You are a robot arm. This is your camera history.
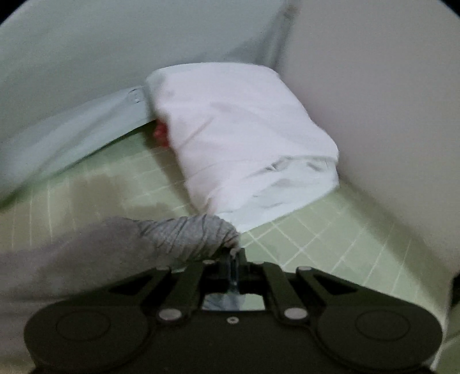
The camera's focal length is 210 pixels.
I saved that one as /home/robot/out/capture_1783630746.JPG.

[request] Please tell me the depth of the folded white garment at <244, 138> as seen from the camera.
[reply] Approximately 24.1 centimeters.
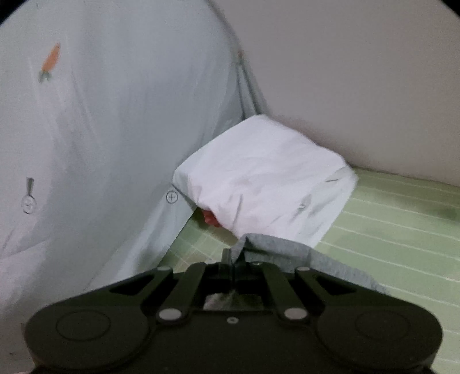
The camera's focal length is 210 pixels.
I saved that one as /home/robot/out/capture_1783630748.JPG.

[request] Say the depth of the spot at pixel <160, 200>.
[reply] I'd say 44.1 centimeters.
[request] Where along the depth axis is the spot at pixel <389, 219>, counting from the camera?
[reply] 29.6 centimeters from the camera.
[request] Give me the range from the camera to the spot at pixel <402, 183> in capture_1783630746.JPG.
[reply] Somewhere near 29.2 centimeters.
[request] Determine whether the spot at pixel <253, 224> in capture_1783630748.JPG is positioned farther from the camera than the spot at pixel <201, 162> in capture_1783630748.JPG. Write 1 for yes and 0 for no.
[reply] 0
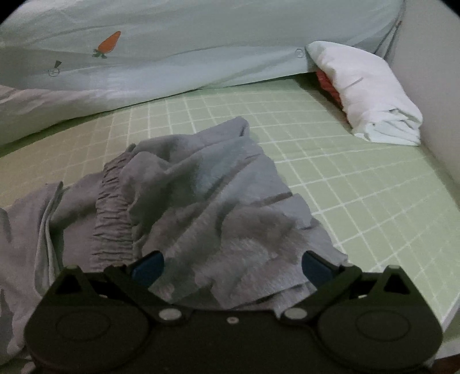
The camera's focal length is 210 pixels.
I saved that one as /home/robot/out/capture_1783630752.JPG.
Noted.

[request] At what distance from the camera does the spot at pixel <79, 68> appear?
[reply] Depth: 27.3 centimeters.
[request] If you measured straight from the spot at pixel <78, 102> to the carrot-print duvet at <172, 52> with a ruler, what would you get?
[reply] roughly 21.8 centimeters
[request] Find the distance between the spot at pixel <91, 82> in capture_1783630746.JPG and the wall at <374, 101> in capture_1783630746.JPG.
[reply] 46.0 centimeters or so.
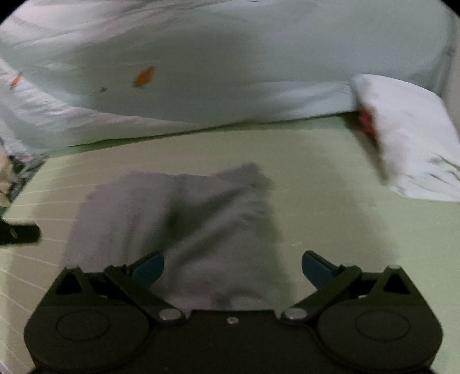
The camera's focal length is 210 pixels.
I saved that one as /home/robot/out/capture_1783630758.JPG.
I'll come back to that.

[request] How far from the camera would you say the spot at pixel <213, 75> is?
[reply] Looks like 37.6 centimeters.
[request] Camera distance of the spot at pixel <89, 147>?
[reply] The depth is 49.5 centimeters.
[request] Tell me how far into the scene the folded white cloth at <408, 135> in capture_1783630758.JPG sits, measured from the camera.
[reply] 26.6 centimeters or so.
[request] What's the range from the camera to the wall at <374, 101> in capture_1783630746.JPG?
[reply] Approximately 28.3 centimeters.
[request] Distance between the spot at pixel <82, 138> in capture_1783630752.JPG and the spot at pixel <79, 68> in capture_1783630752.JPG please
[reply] I'd say 14.6 centimeters.
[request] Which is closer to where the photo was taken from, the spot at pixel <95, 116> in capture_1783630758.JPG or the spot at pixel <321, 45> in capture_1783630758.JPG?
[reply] The spot at pixel <321, 45> in capture_1783630758.JPG is the nearer one.
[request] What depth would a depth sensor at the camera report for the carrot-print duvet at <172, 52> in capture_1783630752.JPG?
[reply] It's 33.6 centimeters away.
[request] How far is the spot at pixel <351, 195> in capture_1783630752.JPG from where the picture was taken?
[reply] 27.1 centimeters or so.
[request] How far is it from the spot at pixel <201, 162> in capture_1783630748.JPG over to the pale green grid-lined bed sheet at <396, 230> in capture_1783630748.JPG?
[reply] Straight line: 38.4 centimeters.
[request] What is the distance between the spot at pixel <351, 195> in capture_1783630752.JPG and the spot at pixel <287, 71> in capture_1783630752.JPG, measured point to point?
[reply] Around 37.7 centimeters.
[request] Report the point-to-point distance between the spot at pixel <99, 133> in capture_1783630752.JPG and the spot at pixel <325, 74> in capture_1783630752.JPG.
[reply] They're about 50.6 centimeters apart.
